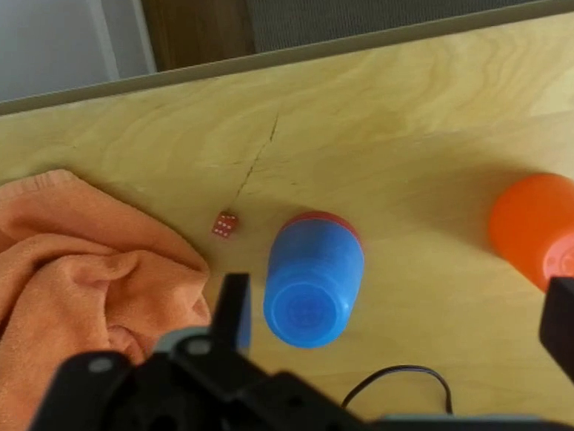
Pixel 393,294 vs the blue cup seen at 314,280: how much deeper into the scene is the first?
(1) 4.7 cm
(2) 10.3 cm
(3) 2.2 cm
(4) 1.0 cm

2

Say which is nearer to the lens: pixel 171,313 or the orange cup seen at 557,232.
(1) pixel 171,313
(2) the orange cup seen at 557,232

2

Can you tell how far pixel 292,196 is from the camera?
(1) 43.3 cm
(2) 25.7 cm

1

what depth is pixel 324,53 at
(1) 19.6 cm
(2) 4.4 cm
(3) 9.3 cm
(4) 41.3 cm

4

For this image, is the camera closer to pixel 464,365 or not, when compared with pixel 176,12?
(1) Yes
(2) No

1

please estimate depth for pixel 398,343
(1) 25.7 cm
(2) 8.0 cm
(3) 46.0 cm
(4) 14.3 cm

3

